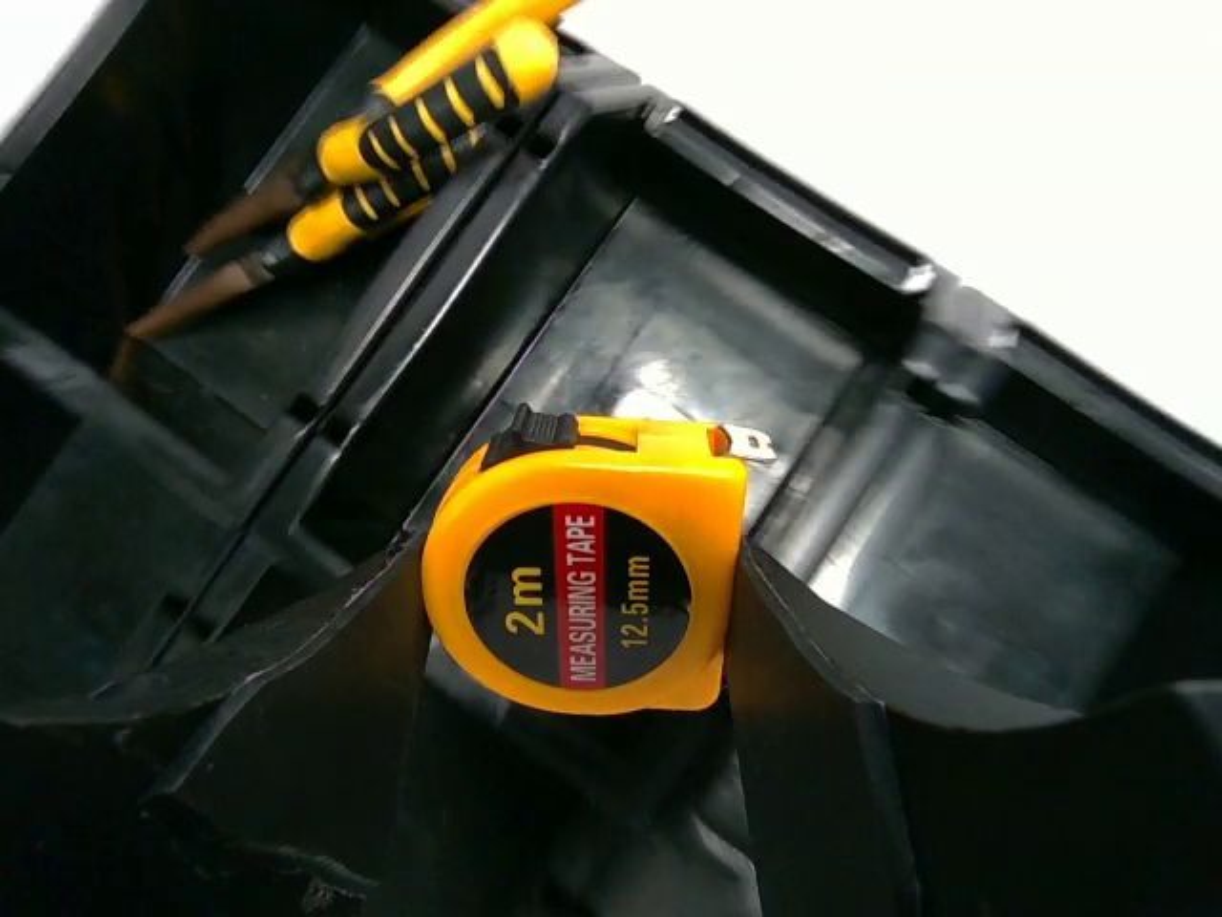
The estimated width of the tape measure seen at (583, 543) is 5cm.
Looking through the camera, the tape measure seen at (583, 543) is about 13cm away.
